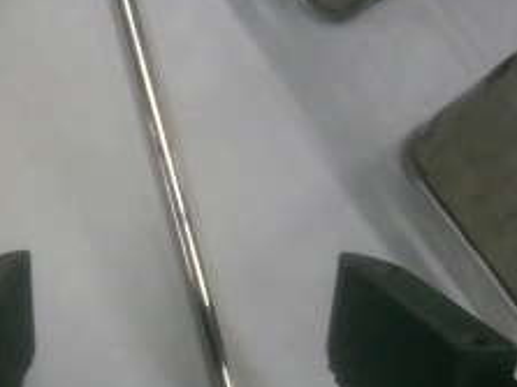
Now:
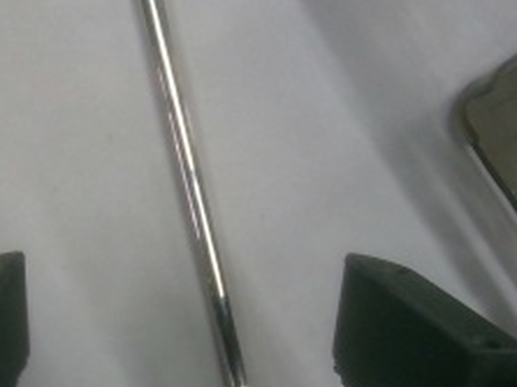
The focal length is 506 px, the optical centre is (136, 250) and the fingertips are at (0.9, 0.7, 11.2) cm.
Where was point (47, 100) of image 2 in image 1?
[55, 150]
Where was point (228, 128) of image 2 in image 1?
[211, 171]
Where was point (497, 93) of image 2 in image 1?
[438, 136]
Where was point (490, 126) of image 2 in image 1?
[435, 163]
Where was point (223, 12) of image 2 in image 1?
[204, 73]
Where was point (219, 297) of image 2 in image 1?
[206, 307]
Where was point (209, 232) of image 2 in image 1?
[198, 263]
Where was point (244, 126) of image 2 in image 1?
[225, 168]
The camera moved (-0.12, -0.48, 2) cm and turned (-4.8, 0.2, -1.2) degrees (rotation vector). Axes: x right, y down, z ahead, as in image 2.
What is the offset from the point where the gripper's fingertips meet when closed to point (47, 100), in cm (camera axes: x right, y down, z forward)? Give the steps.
Same point in image 1: (55, 150)
Lens distortion: small
Without the rotation = (55, 150) rotated by (4.8, -0.2, 1.2) degrees = (54, 103)
Shift in x = 54 − 47 = 7 px, too small to triangulate
Depth by eye ≈ 14.1 cm
Right of the camera = (x − centre x) × depth ÷ focal length = (47 − 136) × 14.1 ÷ 506 = -2.5 cm
Down from the camera = (y − centre y) × depth ÷ focal length = (100 − 250) × 14.1 ÷ 506 = -4.2 cm
From the fingertips = (right, down, depth) − fingertips = (-2.5, -4.2, 14.1) − (0.9, 0.7, 11.2) = (-3.4, -4.9, 2.9) cm
Is that point where the fingertips would close? no
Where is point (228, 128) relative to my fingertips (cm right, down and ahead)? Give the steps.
Same point in image 1: (211, 171)
Lens distortion: small
Without the rotation = (211, 171) rotated by (4.8, -0.2, 1.2) degrees = (213, 129)
Shift in x = 213 − 228 = -15 px
Pixels from centre = 213 − 136 = 77 px
Depth = (focal length × move right − pixels from centre × move ahead) ÷ shift = (506 × (-0.12) − 77 × 2) ÷ (-15) = (-60.72 − 154) ÷ (-15) = -214.72 ÷ (-15) = 14.3 cm
Right of the camera = (x − centre x) × depth ÷ focal length = (228 − 136) × 14.3 ÷ 506 = 2.6 cm
Down from the camera = (y − centre y) × depth ÷ focal length = (128 − 250) × 14.3 ÷ 506 = -3.4 cm
From the fingertips = (right, down, depth) − fingertips = (2.6, -3.4, 14.3) − (0.9, 0.7, 11.2) = (1.7, -4.1, 3.1) cm
Is that point where the fingertips would close? no
